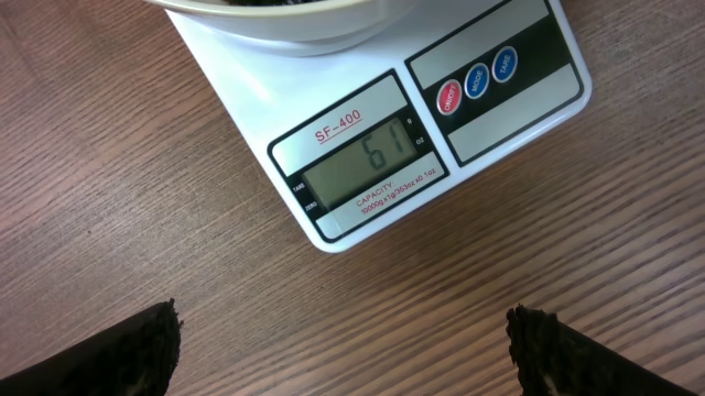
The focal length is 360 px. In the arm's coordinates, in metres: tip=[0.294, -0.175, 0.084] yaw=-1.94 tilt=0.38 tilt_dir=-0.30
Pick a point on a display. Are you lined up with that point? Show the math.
Display: at (382, 149)
Spot straight below the gripper: (356, 249)
Error right in the image ≈ 0.011 m
Error up in the image ≈ 0.052 m
Image right, in the arm's axes = (cos(yaw), sin(yaw)) = (cos(-1.94), sin(-1.94)) = (-0.361, -0.933)
Image up, in the arm's axes = (-sin(yaw), cos(yaw)) = (0.933, -0.361)
Move = error right × image right + error up × image up = 0.011 × (-0.361, -0.933) + 0.052 × (0.933, -0.361) = (0.045, -0.029) m
New position = tip + move = (0.294, -0.175) + (0.045, -0.029) = (0.339, -0.204) m
Length of the move = √(0.045² + (-0.029)²) = 0.054 m
Lined up (within 0.02 m)? 0.054 ≥ 0.02, so no
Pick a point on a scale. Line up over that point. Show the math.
Scale: at (376, 121)
Spot straight below the gripper: (356, 249)
Error right in the image ≈ 0.008 m
Error up in the image ≈ 0.063 m
Image right, in the arm's axes = (cos(yaw), sin(yaw)) = (cos(-1.94), sin(-1.94)) = (-0.361, -0.933)
Image up, in the arm's axes = (-sin(yaw), cos(yaw)) = (0.933, -0.361)
Move = error right × image right + error up × image up = 0.008 × (-0.361, -0.933) + 0.063 × (0.933, -0.361) = (0.056, -0.030) m
New position = tip + move = (0.294, -0.175) + (0.056, -0.030) = (0.350, -0.205) m
Length of the move = √(0.056² + (-0.030)²) = 0.064 m
Lined up already (within 0.02 m)? 0.064 ≥ 0.02, so no
